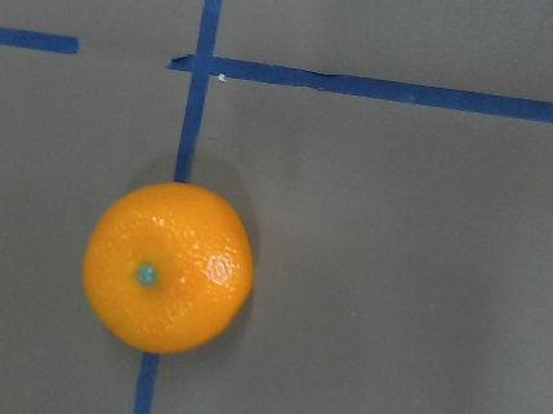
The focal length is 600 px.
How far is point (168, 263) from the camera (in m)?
0.26
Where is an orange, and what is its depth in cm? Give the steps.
Pixel: (166, 263)
Opposite edges: (92, 305), (244, 229)
Span in pixels = sqrt((244 - 92)**2 + (305 - 229)**2) = 170 px
Real span ~ 7.4 cm
Depth = focal length * real span / span in pixels = 600 * 7.4 / 170 = 26.1 cm
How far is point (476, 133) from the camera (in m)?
0.30
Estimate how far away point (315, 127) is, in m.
0.31
